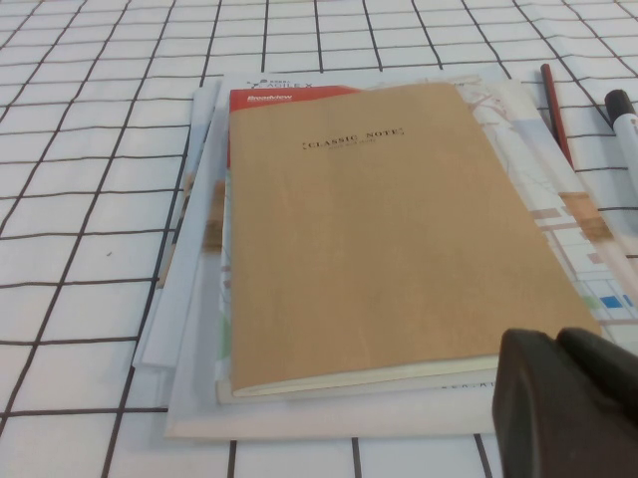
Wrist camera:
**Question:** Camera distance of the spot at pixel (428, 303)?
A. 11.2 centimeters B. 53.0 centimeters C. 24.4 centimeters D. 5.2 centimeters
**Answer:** C.

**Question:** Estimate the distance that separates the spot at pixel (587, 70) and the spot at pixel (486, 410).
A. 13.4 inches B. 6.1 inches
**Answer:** A.

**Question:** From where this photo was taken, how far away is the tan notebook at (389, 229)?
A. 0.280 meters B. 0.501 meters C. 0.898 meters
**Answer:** A.

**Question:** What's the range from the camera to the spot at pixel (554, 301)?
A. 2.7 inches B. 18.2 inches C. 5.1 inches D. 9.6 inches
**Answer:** D.

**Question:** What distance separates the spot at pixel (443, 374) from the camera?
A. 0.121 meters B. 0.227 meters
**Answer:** B.

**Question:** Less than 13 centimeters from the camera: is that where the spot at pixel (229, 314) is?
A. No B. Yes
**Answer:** A.

